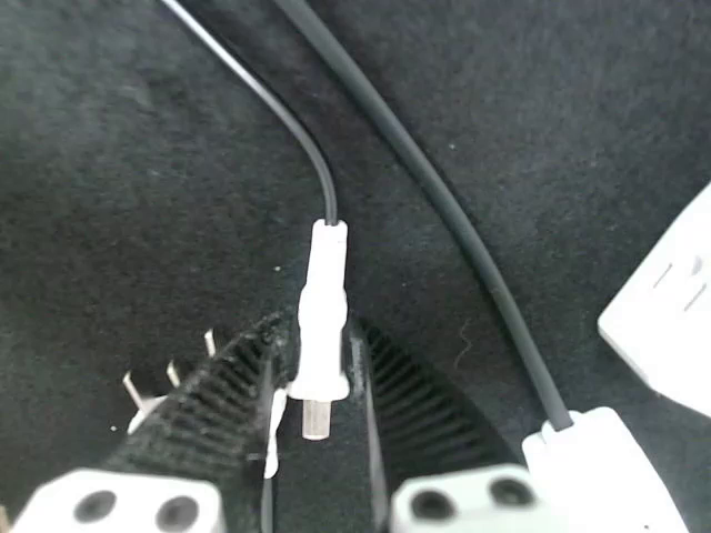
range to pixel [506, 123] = 0.110 m
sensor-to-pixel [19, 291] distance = 0.133 m
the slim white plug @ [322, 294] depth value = 0.117 m
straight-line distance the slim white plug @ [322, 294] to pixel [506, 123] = 0.056 m
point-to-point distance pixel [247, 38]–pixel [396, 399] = 0.080 m
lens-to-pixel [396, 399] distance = 0.100 m
